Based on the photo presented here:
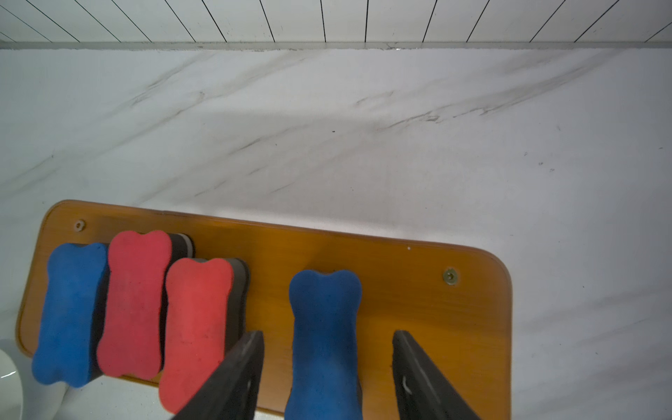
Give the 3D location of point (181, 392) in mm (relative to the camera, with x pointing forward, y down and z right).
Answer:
(115, 84, -72)

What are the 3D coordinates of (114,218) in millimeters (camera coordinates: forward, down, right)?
(161, 6, -146)

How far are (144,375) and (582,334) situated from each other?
381 mm

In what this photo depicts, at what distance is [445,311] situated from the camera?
0.127 m

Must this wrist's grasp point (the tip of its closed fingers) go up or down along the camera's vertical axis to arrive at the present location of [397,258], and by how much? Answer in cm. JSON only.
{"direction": "up", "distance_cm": 2.5}

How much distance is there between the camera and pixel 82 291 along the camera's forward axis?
12.9 cm

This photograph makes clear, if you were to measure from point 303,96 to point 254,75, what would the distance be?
3.15 inches

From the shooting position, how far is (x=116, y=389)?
0.283 meters

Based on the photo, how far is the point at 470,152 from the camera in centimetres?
28.5

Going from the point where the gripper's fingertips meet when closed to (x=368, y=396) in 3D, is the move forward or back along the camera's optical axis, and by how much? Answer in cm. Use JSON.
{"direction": "forward", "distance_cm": 3.0}

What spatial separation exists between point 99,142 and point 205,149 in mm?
168

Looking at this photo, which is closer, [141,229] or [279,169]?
[141,229]

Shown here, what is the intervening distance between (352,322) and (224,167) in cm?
27.5

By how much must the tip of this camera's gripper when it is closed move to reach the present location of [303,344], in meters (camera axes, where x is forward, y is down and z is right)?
(0.010, 0.005, -0.011)

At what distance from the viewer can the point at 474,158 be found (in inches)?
11.17

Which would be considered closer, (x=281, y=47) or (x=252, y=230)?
(x=252, y=230)

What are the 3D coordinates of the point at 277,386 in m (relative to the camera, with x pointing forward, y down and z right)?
(0.131, 0.092, -0.028)

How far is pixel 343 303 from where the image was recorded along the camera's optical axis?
0.110 m

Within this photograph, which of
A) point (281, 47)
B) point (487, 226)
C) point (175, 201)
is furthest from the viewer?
point (281, 47)

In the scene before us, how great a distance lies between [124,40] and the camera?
383mm

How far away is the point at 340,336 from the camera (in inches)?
4.15

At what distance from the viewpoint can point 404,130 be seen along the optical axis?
11.78 inches

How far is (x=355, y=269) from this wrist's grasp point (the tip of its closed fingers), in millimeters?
47

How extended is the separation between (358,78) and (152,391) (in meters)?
0.446

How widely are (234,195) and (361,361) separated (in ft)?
0.809

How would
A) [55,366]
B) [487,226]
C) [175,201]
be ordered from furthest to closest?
1. [175,201]
2. [487,226]
3. [55,366]

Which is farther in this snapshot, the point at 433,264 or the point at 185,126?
the point at 185,126
